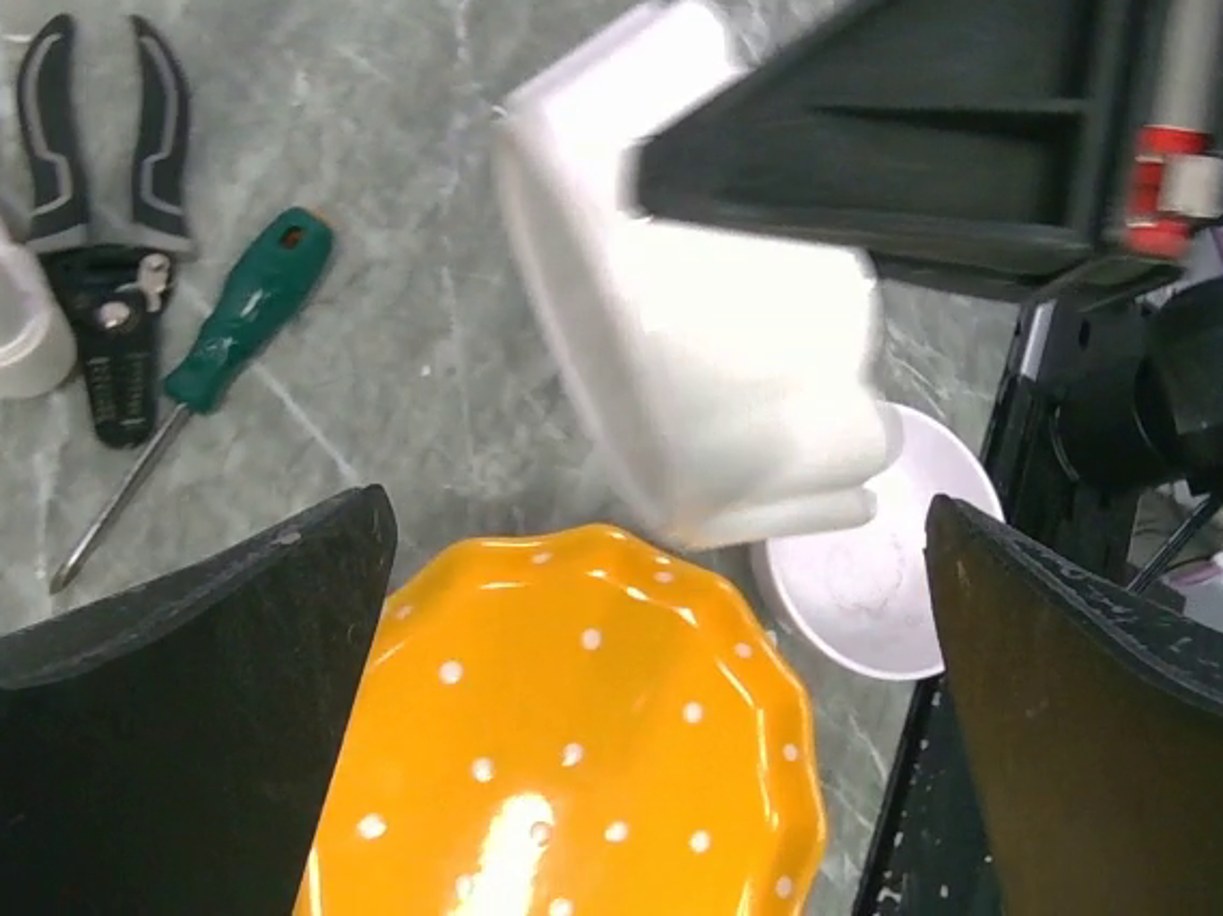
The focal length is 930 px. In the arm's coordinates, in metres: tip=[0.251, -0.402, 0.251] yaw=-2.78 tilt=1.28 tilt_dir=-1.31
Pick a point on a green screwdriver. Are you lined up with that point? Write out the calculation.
Green screwdriver: at (269, 287)
Going straight down, the gripper lands at: (484, 647)
Error right in the image ≈ -0.091 m
Error up in the image ≈ 0.125 m
Image right, in the arm's axes = (cos(yaw), sin(yaw)) = (cos(-2.78), sin(-2.78)) = (-0.935, -0.354)
Image up, in the arm's axes = (-sin(yaw), cos(yaw)) = (0.354, -0.935)
Move = error right * image right + error up * image up = -0.091 * (-0.935, -0.354) + 0.125 * (0.354, -0.935) = (0.129, -0.085) m
New position = tip + move = (0.251, -0.402) + (0.129, -0.085) = (0.380, -0.487) m
Distance to move = sqrt(0.129^2 + (-0.085)^2) = 0.154 m
Lined up (within 0.02 m)? 0.154 >= 0.02, so no
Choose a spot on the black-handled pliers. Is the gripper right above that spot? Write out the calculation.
Black-handled pliers: at (110, 265)
Going straight down, the gripper lands at: (484, 647)
Error right in the image ≈ -0.147 m
Error up in the image ≈ 0.131 m
Image right, in the arm's axes = (cos(yaw), sin(yaw)) = (cos(-2.78), sin(-2.78)) = (-0.935, -0.354)
Image up, in the arm's axes = (-sin(yaw), cos(yaw)) = (0.354, -0.935)
Move = error right * image right + error up * image up = -0.147 * (-0.935, -0.354) + 0.131 * (0.354, -0.935) = (0.184, -0.070) m
New position = tip + move = (0.251, -0.402) + (0.184, -0.070) = (0.435, -0.472) m
Distance to move = sqrt(0.184^2 + (-0.070)^2) = 0.197 m
Lined up (within 0.02 m)? 0.197 >= 0.02, so no
